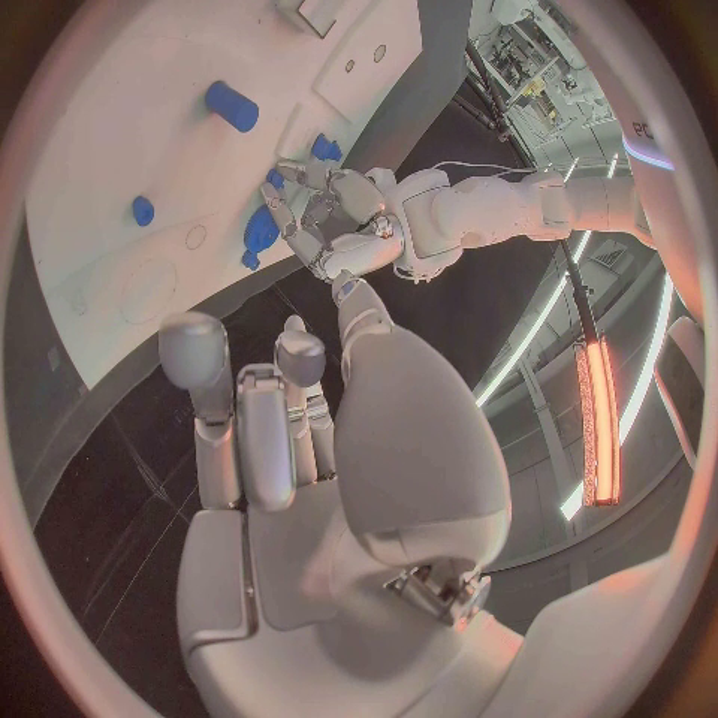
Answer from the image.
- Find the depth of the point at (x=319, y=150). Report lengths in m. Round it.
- approx. 0.19 m
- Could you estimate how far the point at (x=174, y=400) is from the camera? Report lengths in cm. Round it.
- approx. 52 cm
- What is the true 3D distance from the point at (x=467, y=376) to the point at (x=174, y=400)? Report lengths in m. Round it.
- approx. 1.47 m
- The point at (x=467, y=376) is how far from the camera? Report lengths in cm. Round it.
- approx. 114 cm
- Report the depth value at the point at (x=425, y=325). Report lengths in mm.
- approx. 1090 mm
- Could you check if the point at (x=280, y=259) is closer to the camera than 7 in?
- no
